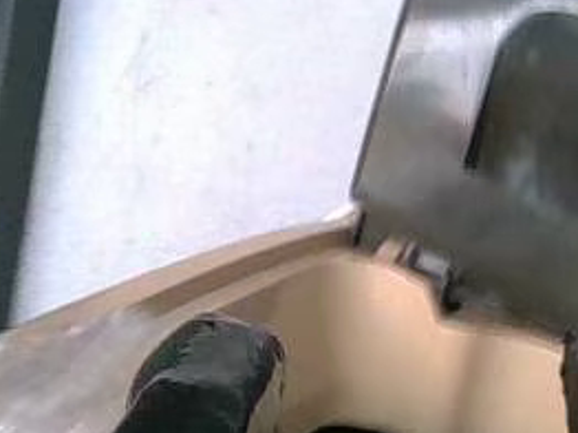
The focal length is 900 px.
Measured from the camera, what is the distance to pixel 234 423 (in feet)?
0.235

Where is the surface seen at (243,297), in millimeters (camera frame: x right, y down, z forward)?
(-18, 33, 360)

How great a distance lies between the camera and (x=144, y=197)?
0.716m

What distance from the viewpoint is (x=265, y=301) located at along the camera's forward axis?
37.6cm

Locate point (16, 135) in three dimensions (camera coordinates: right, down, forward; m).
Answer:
(-0.218, -0.063, 0.744)

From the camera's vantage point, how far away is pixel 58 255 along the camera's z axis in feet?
2.474

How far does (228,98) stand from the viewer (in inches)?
26.67

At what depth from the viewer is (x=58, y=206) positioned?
75.2cm

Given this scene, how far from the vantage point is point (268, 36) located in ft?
2.160

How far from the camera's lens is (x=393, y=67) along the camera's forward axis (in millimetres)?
477

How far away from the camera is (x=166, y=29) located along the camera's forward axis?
2.284 feet
